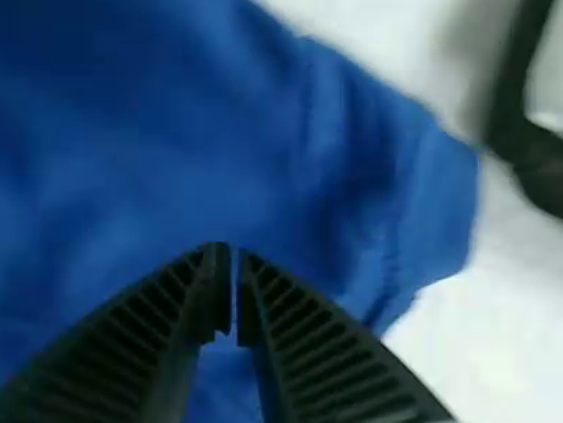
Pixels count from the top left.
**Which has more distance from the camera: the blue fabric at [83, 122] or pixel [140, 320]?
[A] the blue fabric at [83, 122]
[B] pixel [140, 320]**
A

